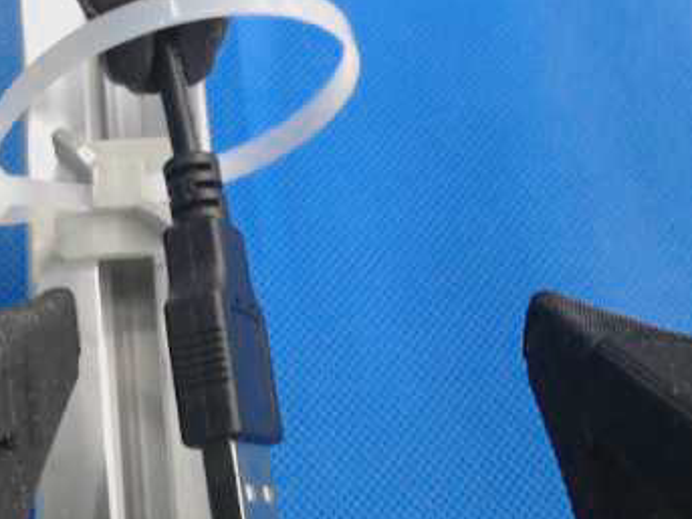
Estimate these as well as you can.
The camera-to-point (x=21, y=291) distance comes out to two hundred fifteen millimetres.
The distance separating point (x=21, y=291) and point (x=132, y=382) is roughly thirty-eight millimetres.
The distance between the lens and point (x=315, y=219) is two hundred twenty-nine millimetres.
